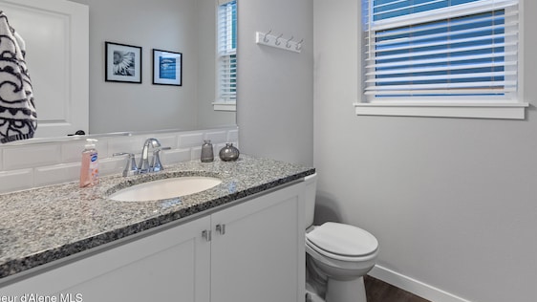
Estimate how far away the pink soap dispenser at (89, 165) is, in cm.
105.3
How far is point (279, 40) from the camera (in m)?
1.931
